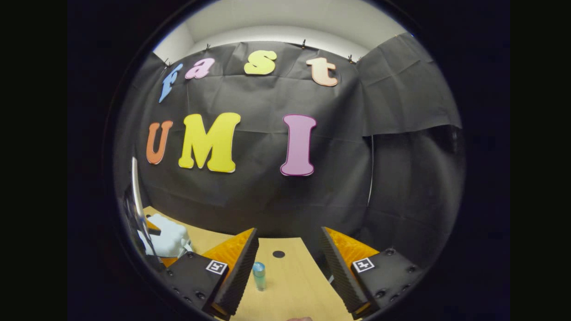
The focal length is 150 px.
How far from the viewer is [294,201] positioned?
0.75m

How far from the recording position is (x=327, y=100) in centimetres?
81.6

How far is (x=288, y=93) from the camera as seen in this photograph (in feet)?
2.60

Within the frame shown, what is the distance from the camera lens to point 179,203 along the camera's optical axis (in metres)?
0.67

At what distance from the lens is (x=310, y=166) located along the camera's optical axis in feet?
2.52

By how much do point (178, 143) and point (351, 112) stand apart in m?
1.05

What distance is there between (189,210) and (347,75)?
4.733 feet

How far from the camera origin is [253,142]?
2.427 feet

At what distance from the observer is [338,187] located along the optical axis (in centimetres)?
80.6

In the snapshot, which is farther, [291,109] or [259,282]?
[291,109]

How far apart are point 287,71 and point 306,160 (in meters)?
0.64

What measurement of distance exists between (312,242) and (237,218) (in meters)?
0.46

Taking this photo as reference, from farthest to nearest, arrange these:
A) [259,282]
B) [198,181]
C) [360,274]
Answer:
[198,181], [259,282], [360,274]

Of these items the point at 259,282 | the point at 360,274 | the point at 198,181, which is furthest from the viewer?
the point at 198,181

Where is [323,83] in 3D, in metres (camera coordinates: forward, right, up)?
(0.837, 0.236, 0.566)

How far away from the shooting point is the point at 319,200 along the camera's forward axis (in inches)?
30.61

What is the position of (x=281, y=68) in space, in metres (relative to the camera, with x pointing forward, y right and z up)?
(0.793, -0.027, 0.660)

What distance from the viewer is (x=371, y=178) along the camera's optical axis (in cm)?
84.7

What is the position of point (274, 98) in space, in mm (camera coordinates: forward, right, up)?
(774, -61, 393)

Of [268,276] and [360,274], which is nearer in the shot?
[360,274]

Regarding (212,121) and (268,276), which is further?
(212,121)

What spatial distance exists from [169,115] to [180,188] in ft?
1.62

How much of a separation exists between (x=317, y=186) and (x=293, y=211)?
0.20 m
